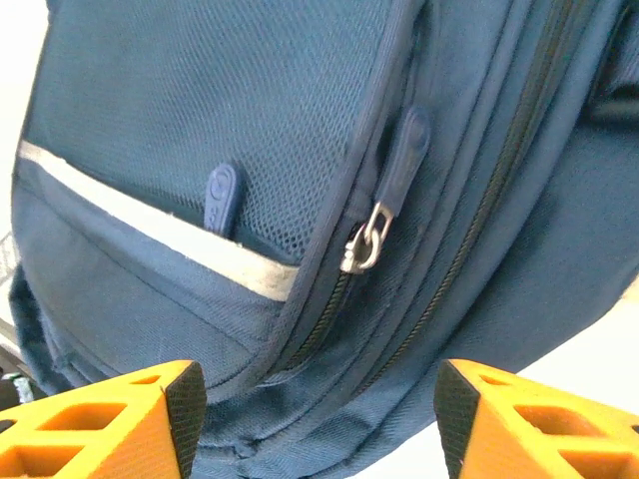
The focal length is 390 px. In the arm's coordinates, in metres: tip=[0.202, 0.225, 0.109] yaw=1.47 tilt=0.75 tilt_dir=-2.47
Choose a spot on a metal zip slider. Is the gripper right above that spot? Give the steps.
Metal zip slider: at (411, 140)
Going straight down, the gripper lands at: (361, 359)
Gap right in the picture: about 0.019 m
Gap up in the picture: about 0.056 m
Picture right, in the arm's axes = (cos(yaw), sin(yaw)) = (cos(1.47), sin(1.47)) = (0.101, 0.995)
Picture up, in the arm's axes = (-sin(yaw), cos(yaw)) = (-0.995, 0.101)
Move = gap right * picture right + gap up * picture up = 0.019 * (0.101, 0.995) + 0.056 * (-0.995, 0.101) = (-0.054, 0.025) m
Target = tip + move = (0.202, 0.225) + (-0.054, 0.025) = (0.148, 0.250) m
Distance to move = sqrt((-0.054)^2 + 0.025^2) = 0.060 m
Lined up (within 0.02 m)? 0.060 >= 0.02, so no
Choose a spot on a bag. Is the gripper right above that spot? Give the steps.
Bag: at (316, 200)
Going straight down, the gripper lands at: (361, 359)
Gap right in the picture: about -0.003 m
Gap up in the picture: about 0.043 m
Picture right, in the arm's axes = (cos(yaw), sin(yaw)) = (cos(1.47), sin(1.47)) = (0.101, 0.995)
Picture up, in the arm's axes = (-sin(yaw), cos(yaw)) = (-0.995, 0.101)
Move = gap right * picture right + gap up * picture up = -0.003 * (0.101, 0.995) + 0.043 * (-0.995, 0.101) = (-0.043, 0.001) m
Target = tip + move = (0.202, 0.225) + (-0.043, 0.001) = (0.159, 0.226) m
Distance to move = sqrt((-0.043)^2 + 0.001^2) = 0.043 m
Lined up (within 0.02 m)? 0.043 >= 0.02, so no
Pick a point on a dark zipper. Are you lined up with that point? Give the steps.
Dark zipper: at (535, 89)
Going straight down, the gripper lands at: (361, 359)
Gap right in the picture: about 0.044 m
Gap up in the picture: about 0.073 m
Picture right, in the arm's axes = (cos(yaw), sin(yaw)) = (cos(1.47), sin(1.47)) = (0.101, 0.995)
Picture up, in the arm's axes = (-sin(yaw), cos(yaw)) = (-0.995, 0.101)
Move = gap right * picture right + gap up * picture up = 0.044 * (0.101, 0.995) + 0.073 * (-0.995, 0.101) = (-0.068, 0.051) m
Target = tip + move = (0.202, 0.225) + (-0.068, 0.051) = (0.134, 0.276) m
Distance to move = sqrt((-0.068)^2 + 0.051^2) = 0.085 m
Lined up (within 0.02 m)? 0.085 >= 0.02, so no
